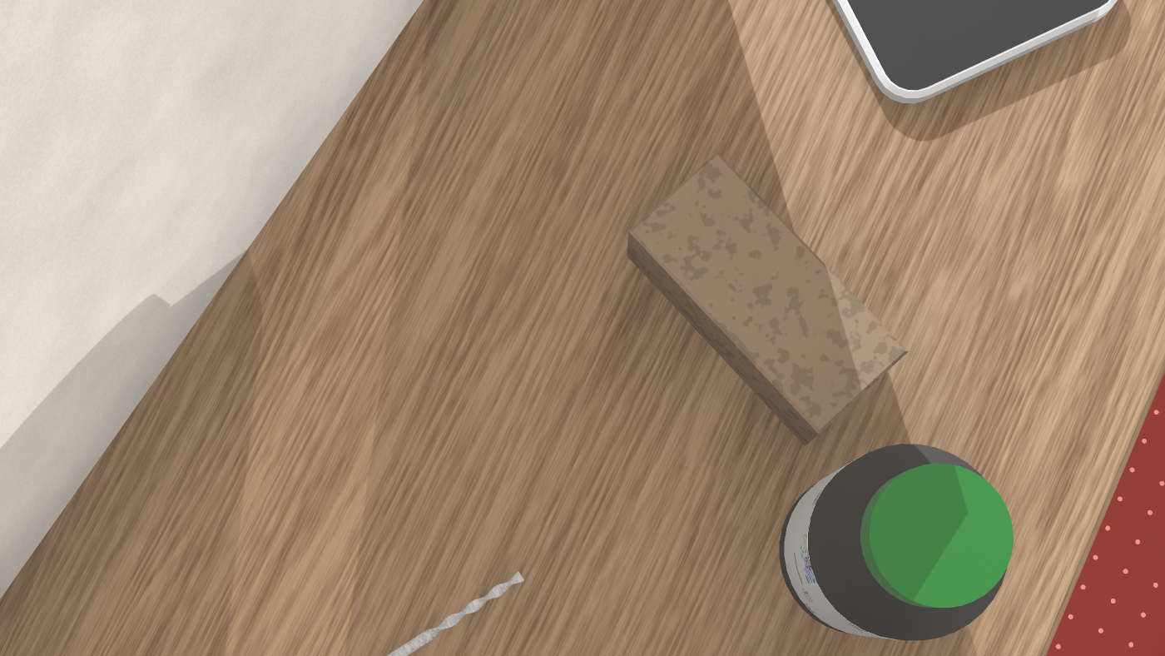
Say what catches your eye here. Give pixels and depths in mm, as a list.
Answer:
- box (762, 299): 445 mm

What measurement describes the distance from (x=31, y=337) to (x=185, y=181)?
2.17 inches

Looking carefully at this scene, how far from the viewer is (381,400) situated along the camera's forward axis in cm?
47.7

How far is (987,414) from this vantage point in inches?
18.64

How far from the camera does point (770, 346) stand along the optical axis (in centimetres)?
44.3

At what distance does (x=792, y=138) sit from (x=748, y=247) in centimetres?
5.5

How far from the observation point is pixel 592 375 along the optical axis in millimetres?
477

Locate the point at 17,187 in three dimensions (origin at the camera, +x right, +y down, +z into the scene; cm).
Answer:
(-11.1, -2.8, 33.3)

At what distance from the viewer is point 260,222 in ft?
1.577

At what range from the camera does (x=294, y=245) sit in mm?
484

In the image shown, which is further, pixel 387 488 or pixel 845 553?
pixel 387 488

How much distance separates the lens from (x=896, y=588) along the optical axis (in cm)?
35.2

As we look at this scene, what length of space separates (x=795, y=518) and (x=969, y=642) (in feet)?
0.222

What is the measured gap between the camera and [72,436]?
44.5 centimetres

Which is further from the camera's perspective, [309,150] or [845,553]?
[309,150]

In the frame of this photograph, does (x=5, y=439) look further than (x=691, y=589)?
No

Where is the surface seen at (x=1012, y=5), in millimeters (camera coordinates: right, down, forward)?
(123, -92, 484)

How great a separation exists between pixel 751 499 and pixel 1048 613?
0.284 feet
